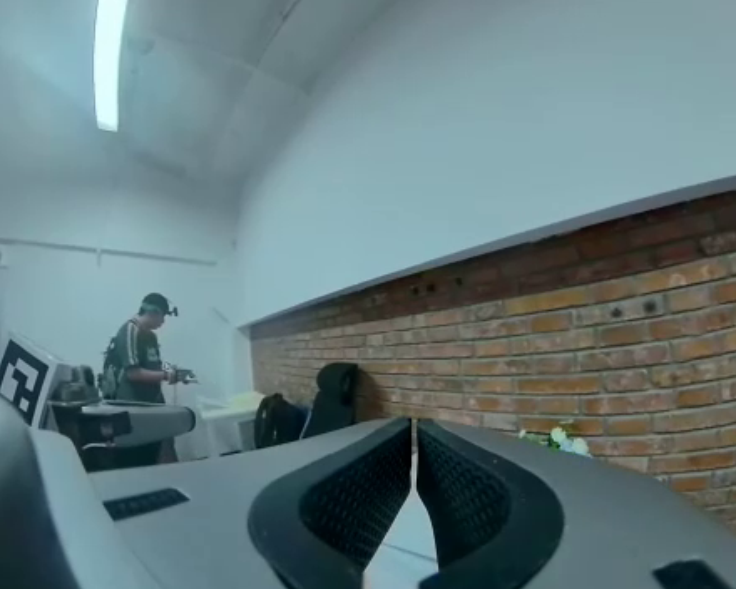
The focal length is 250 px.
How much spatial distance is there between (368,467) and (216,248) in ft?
10.113

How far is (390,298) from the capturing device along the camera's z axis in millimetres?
1048

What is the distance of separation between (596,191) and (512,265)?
0.317m

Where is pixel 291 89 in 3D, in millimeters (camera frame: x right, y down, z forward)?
(-642, -1528, 1624)

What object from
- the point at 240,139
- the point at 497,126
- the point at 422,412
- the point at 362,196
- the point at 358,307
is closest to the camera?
the point at 497,126

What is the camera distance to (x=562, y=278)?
54.6 centimetres

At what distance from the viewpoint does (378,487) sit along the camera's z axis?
0.087m

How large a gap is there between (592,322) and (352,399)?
948 millimetres

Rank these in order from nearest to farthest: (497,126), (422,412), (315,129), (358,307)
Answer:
(497,126)
(422,412)
(358,307)
(315,129)

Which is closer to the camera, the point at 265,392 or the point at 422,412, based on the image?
the point at 422,412

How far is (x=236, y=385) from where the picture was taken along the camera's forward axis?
8.083ft

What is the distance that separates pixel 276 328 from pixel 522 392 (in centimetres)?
181.9

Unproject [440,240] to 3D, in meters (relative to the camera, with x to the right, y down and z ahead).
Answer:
(0.207, -0.159, 0.699)

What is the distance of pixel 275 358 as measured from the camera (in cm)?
202.7

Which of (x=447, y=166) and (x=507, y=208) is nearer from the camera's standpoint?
(x=507, y=208)

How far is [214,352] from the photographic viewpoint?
2436 millimetres

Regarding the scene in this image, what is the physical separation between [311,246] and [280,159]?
107.3 centimetres

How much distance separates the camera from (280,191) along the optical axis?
175.8cm

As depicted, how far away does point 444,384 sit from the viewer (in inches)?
32.39

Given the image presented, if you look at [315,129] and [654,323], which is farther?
[315,129]

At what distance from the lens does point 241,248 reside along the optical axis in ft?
8.182

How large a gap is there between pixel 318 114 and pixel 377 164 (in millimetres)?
877

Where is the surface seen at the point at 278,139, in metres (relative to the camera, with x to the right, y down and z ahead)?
(-0.813, -1.309, 1.990)
